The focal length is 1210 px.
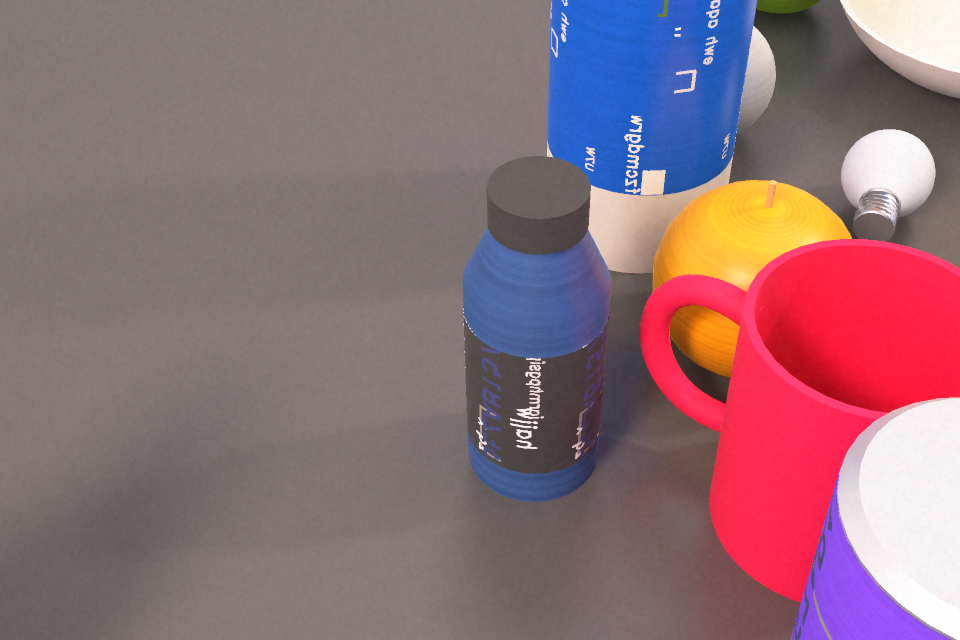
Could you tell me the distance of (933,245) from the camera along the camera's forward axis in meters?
0.505

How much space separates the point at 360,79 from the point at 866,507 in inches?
15.84

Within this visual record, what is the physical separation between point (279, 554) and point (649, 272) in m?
0.193

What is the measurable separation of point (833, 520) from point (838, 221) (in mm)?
171

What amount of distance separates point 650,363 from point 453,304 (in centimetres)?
10.4

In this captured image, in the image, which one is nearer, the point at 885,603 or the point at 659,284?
the point at 885,603

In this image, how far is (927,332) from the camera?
379 mm

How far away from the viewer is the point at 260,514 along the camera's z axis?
40.8 centimetres

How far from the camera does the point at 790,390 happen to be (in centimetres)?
32.9

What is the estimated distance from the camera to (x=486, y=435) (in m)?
0.397

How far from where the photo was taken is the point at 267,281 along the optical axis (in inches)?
19.50

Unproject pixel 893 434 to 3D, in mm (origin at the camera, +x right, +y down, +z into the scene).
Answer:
(97, 27, 285)

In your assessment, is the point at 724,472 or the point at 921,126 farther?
the point at 921,126

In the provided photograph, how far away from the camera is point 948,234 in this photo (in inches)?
20.09

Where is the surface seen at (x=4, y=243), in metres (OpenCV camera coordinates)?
(-0.203, -0.033, 0.516)

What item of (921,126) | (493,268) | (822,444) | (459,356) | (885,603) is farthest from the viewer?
(921,126)

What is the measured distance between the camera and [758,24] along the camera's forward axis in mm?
640
